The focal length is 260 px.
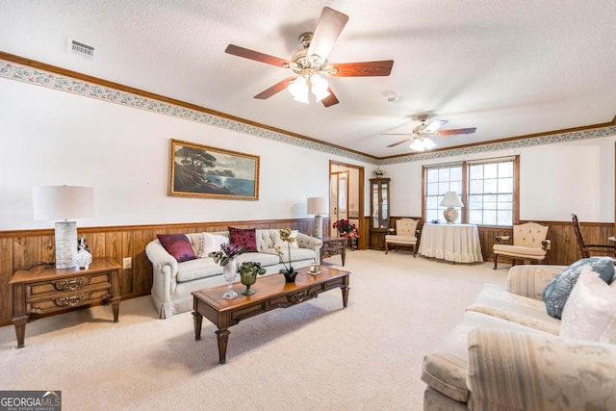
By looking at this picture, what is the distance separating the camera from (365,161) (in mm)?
6824

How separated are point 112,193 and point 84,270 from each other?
1048 millimetres

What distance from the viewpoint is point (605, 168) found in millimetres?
4293

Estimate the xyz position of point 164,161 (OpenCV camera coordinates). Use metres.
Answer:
(-1.92, -0.59, 3.46)

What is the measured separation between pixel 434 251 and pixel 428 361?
15.9ft

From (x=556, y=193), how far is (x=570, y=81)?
2819mm

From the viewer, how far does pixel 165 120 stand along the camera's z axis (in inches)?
136

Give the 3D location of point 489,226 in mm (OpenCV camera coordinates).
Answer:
(3855, 450, 5488)

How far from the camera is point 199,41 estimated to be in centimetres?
225

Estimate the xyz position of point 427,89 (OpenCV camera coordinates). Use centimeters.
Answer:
(142, -137, 305)

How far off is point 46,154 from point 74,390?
234 cm

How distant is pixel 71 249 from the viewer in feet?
7.96

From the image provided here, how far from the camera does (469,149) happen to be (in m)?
5.70

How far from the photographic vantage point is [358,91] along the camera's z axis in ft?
10.3

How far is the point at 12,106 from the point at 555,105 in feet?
20.8

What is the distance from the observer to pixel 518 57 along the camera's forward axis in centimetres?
238

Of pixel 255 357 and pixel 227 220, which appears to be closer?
pixel 255 357

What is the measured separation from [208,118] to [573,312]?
421cm

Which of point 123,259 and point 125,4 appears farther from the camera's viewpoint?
point 123,259

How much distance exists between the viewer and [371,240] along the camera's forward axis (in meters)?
6.99

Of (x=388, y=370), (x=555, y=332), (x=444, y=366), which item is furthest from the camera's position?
(x=388, y=370)

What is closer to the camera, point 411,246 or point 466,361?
point 466,361

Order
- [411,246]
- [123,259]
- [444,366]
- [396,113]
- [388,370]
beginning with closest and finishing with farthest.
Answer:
1. [444,366]
2. [388,370]
3. [123,259]
4. [396,113]
5. [411,246]
